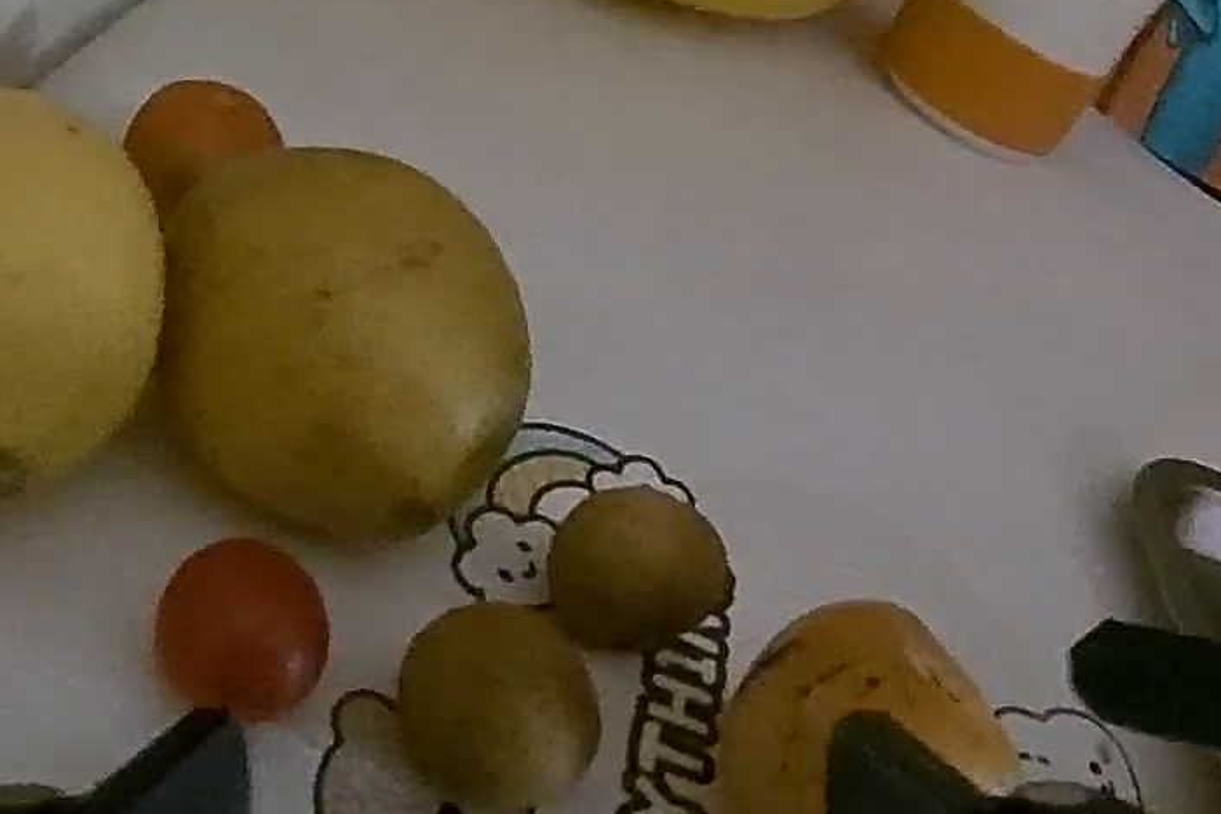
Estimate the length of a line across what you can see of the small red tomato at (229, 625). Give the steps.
True size ~ 2.4 cm
Opposite edges: (157, 605), (330, 654)
Size in the image = sqrt((330 - 157)**2 + (654 - 605)**2) = 180 px
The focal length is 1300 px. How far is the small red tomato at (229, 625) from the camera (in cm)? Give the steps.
Depth = focal length * true size / size in the image = 1300 * 2.4 / 180 = 17.3 cm
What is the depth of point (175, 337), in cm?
18.5
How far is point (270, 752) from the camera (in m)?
0.175
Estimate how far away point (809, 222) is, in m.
0.352
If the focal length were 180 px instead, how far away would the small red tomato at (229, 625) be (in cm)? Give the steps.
Depth = focal length * true size / size in the image = 180 * 2.4 / 180 = 2.4 cm
